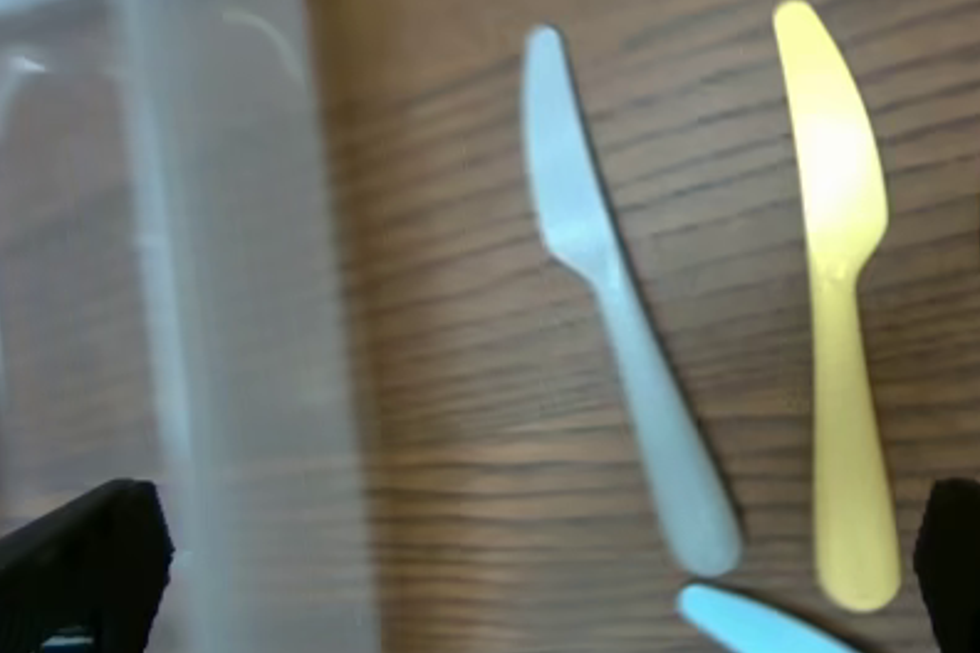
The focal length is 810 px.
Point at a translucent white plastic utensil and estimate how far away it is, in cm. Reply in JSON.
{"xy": [696, 515], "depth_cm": 24.3}
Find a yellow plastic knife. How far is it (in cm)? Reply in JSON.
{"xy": [855, 552], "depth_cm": 22.9}
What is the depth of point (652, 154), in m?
0.25
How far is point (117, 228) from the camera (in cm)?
30.3
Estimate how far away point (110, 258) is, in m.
0.30
